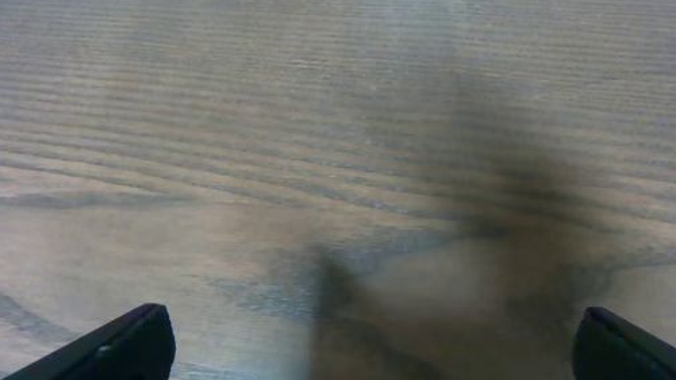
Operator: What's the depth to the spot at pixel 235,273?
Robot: 19.0 cm
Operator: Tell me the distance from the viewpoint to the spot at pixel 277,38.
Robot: 23.9 cm
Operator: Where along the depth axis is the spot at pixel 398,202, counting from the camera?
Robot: 19.1 cm
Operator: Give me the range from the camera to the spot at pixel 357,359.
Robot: 16.9 cm
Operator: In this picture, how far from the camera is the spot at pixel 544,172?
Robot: 18.6 cm
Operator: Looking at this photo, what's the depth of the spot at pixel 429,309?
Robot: 17.2 cm
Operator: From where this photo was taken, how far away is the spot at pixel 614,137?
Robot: 18.7 cm
